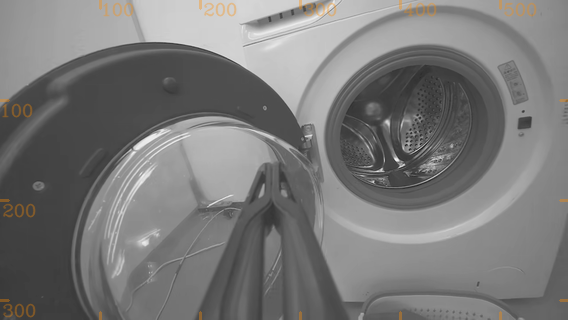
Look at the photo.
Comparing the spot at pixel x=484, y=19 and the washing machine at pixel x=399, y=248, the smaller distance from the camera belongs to the spot at pixel x=484, y=19.
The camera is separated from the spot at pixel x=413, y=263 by 20.4 inches.
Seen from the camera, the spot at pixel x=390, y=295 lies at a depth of 18.8 inches.
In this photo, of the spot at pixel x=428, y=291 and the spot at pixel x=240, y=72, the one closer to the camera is the spot at pixel x=240, y=72.
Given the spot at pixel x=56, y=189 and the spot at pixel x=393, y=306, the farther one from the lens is the spot at pixel x=393, y=306.
